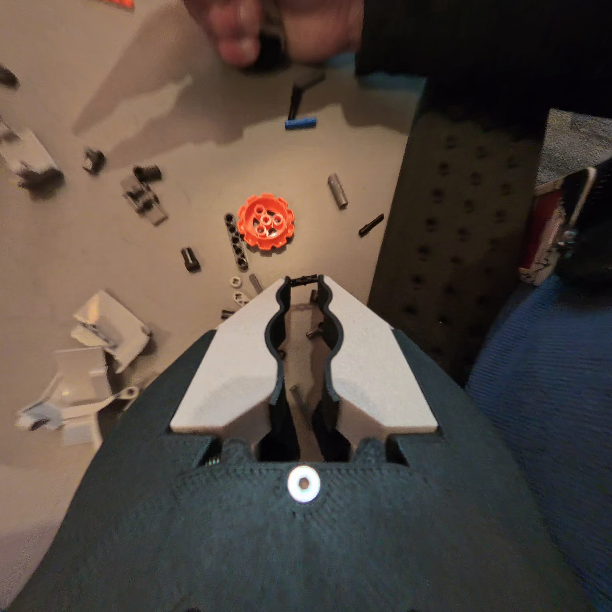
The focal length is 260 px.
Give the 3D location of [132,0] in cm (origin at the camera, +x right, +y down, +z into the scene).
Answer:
(-12.8, -22.5, 19.0)

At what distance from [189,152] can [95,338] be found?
14.3 centimetres

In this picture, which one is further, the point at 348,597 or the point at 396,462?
the point at 396,462

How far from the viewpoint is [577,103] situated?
0.18 m

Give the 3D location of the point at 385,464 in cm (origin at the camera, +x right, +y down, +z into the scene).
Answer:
(1.6, 3.2, 5.2)

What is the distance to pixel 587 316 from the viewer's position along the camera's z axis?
3.87 inches

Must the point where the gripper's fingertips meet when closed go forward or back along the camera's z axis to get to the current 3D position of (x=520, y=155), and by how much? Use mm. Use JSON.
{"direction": "forward", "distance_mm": 37}

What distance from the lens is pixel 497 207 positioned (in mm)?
184

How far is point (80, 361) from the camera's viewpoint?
0.16 m

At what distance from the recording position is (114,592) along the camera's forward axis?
38 mm

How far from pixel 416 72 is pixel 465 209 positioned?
0.10 meters

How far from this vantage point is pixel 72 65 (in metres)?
0.18

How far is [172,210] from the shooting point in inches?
7.22

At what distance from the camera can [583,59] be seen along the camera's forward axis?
15.2cm

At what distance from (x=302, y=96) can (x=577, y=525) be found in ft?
0.89

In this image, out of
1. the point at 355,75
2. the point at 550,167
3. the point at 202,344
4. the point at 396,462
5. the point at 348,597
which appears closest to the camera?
the point at 348,597

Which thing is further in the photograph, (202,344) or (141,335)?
(141,335)

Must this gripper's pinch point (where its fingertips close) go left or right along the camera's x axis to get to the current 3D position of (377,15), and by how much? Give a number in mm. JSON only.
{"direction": "right", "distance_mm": 41}

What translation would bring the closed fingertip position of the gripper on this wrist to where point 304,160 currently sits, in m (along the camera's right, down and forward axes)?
(-0.001, -0.095, 0.043)

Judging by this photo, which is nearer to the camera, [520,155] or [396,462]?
[396,462]

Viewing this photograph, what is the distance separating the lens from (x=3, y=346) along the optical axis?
0.17 metres

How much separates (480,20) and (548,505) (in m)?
0.24

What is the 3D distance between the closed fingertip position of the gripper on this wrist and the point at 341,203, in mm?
76

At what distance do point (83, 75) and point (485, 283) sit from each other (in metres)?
0.32

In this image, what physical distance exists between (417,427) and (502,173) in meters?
0.21

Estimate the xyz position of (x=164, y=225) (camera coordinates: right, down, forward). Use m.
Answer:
(-0.100, -0.057, 0.182)

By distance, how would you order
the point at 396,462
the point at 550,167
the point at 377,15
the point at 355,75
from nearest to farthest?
the point at 396,462 < the point at 377,15 < the point at 355,75 < the point at 550,167
